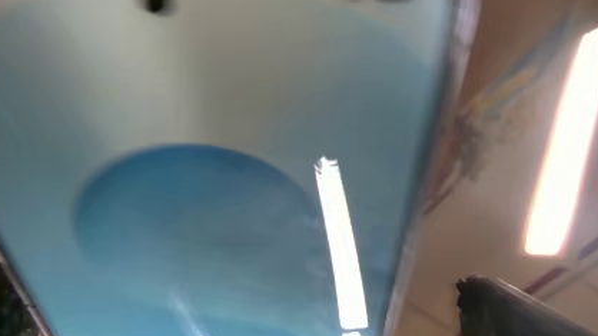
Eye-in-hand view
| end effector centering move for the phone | 10 millimeters to the left / 46 millimeters up |
